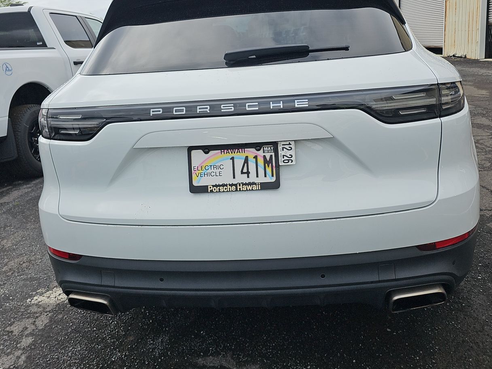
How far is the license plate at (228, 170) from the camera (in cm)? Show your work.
Opposite edges: (188, 170), (279, 165)
Actual size ~ 30.8 cm
Size in pixels = sqrt((279 - 188)**2 + (170 - 165)**2) = 91 px
Focal length ~ 430 px
Distance from the camera = focal length * actual size / size in pixels = 430 * 30.8 / 91 = 145.5 cm
